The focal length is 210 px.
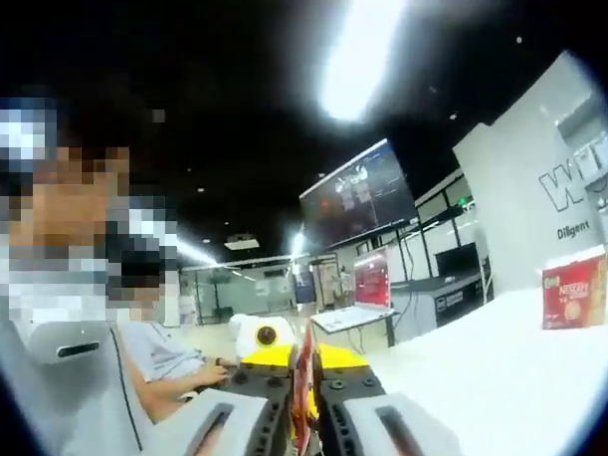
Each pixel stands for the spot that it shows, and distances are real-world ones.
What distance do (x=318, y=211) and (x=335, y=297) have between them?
476.7 centimetres

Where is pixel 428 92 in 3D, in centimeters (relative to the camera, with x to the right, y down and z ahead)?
(128.2, -146.3, 157.3)

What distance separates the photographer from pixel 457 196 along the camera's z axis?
3.141 meters

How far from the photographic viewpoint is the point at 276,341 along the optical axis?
8.64 inches

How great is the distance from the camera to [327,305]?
5.224m

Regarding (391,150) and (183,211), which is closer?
(391,150)

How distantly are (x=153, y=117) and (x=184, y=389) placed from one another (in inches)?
90.93

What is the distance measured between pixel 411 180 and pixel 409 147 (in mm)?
1021

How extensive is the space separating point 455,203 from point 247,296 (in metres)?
4.933

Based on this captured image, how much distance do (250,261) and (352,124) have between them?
391.3cm

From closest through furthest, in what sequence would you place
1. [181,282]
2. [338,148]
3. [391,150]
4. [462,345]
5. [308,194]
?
[462,345] → [391,150] → [308,194] → [338,148] → [181,282]

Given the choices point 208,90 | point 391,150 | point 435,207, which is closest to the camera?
point 391,150

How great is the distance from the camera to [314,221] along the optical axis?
3.436ft

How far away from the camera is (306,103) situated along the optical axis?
1.819 meters

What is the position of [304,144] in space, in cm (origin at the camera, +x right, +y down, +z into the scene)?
(-0.1, -101.7, 242.7)

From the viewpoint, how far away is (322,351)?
9.3cm

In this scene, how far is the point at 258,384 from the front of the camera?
0.197ft

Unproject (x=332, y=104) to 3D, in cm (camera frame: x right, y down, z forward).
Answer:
(25.8, -114.2, 167.4)

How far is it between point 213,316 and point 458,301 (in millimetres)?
4883

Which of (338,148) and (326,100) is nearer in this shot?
(326,100)

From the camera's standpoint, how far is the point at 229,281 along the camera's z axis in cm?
472.9

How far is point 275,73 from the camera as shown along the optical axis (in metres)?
1.449

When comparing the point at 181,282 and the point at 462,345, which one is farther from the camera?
the point at 181,282
